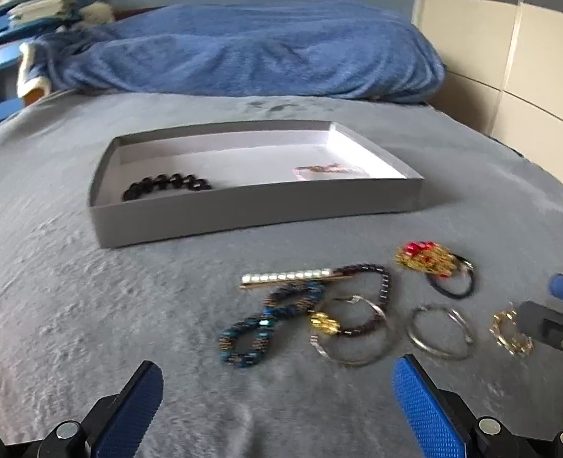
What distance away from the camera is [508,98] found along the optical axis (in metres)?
1.140

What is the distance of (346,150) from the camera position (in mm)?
410

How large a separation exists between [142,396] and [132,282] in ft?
0.390

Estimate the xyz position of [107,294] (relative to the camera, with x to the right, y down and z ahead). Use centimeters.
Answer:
(-11.0, 3.8, 17.7)

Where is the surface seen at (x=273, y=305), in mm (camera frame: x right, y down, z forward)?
(-5, 43, 174)

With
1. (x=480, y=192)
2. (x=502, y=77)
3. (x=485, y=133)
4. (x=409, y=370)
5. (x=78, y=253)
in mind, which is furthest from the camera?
(x=485, y=133)

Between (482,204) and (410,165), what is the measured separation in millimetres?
122

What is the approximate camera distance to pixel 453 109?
4.956 feet

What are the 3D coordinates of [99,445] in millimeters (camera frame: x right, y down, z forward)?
(-44, 50, 54)

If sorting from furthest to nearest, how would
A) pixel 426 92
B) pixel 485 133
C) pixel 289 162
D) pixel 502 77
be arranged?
1. pixel 485 133
2. pixel 502 77
3. pixel 426 92
4. pixel 289 162

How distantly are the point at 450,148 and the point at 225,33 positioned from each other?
2.672 feet

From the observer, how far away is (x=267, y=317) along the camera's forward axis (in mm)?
169

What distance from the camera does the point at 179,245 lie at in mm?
224

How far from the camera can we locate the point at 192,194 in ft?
0.696

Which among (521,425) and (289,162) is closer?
(521,425)

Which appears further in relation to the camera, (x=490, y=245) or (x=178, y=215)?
(x=490, y=245)

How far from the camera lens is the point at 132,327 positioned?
159 millimetres

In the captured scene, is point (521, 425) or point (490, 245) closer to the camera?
point (521, 425)

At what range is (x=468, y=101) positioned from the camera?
1.393 metres

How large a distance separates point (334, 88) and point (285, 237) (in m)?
0.812

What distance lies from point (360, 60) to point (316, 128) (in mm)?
636

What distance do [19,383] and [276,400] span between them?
0.141 m

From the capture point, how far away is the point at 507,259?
10.14 inches
